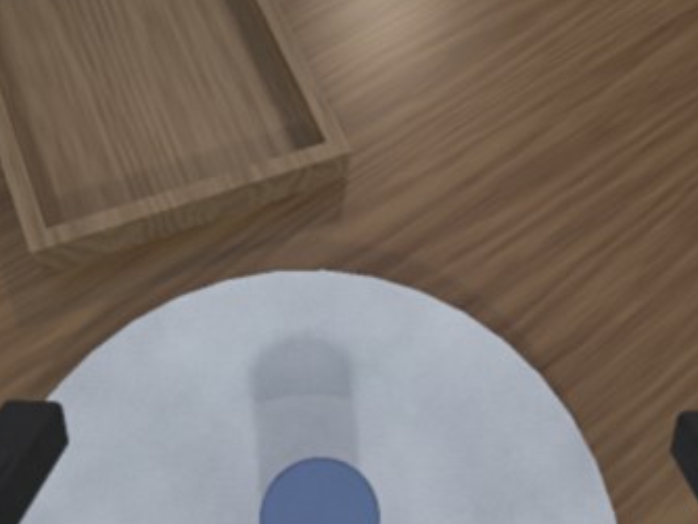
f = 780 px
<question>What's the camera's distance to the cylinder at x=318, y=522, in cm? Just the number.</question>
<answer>20.6</answer>
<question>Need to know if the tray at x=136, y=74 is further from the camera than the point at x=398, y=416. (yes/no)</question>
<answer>yes</answer>
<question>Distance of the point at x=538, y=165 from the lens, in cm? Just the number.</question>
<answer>32.4</answer>
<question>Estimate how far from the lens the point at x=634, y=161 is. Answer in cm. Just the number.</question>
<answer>32.9</answer>
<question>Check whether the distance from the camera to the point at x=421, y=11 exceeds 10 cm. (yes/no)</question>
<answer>yes</answer>
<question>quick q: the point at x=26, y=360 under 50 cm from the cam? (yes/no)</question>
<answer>yes</answer>
